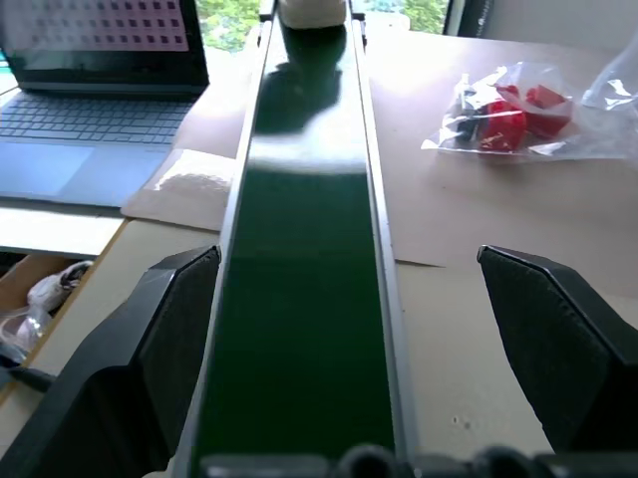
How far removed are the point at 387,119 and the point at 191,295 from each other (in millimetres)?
356

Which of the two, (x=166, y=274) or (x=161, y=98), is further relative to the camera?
(x=161, y=98)

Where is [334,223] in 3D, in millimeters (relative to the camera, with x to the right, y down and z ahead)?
(8, -9, 215)

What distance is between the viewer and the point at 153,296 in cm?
7.0

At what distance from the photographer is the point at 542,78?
1.215 ft

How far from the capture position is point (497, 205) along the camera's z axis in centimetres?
31.5

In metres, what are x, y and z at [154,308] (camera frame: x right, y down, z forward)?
(-0.029, 0.012, 0.067)

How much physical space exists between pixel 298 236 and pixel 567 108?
286mm

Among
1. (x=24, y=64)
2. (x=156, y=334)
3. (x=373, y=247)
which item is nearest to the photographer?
(x=156, y=334)

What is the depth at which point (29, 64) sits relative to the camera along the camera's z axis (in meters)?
0.57

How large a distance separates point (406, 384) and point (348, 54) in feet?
0.95

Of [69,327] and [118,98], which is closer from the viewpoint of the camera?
[69,327]

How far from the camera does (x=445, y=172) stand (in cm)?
34.4

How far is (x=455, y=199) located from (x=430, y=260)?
0.07 metres

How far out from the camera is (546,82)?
0.37 meters

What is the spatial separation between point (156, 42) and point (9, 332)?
0.53 meters

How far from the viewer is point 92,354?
6.0cm

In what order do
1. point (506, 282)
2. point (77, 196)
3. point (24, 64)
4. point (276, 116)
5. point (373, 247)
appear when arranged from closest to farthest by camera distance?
point (506, 282) → point (373, 247) → point (276, 116) → point (77, 196) → point (24, 64)

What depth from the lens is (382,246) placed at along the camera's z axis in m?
0.20

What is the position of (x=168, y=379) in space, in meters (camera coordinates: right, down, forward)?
(-0.026, 0.025, 0.068)

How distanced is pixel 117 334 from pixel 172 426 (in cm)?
2.0

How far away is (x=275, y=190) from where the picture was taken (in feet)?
0.77

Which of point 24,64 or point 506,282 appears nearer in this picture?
point 506,282
